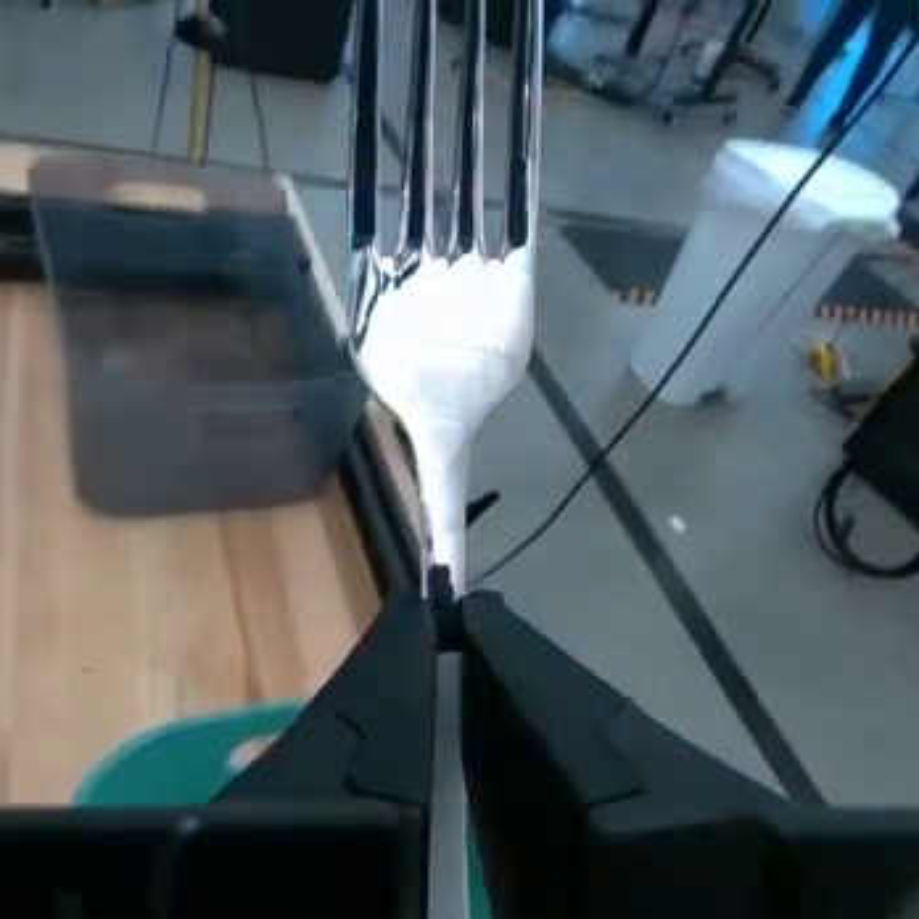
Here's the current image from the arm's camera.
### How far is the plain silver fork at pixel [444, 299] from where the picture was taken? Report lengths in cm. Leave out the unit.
11.5

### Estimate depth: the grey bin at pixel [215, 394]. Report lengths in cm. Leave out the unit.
35.0

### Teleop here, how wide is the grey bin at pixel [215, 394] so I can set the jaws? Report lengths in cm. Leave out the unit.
14.6

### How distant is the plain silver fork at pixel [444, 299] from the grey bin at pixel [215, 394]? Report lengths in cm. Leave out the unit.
24.6

